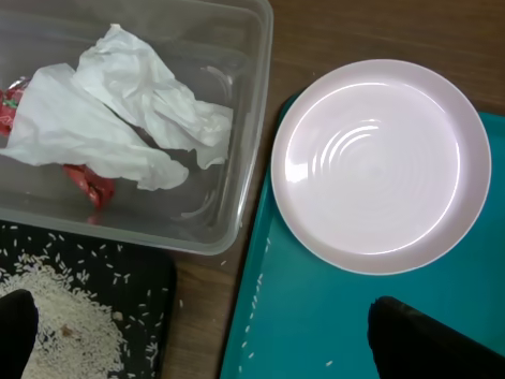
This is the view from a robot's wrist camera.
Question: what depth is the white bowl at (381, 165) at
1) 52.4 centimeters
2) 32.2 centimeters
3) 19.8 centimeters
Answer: 2)

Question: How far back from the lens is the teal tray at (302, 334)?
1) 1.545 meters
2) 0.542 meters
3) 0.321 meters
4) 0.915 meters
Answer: 3)

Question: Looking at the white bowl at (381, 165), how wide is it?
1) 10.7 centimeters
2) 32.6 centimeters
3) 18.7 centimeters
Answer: 3)

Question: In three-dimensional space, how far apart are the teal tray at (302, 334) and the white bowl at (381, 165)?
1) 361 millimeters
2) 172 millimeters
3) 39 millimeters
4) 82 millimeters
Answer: 2)

